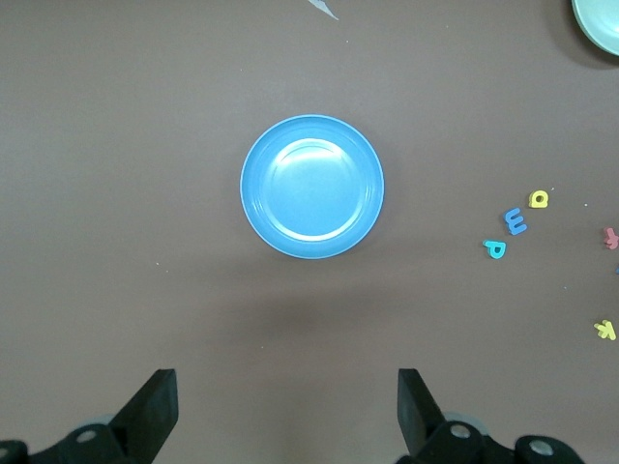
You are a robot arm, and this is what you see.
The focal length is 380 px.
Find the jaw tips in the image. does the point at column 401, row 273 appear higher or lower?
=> Higher
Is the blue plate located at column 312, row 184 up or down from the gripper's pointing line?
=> Up
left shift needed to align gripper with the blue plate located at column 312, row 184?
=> No
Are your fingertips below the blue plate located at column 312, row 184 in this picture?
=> Yes
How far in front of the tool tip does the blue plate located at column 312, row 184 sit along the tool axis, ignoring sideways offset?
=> Around 0.379 m
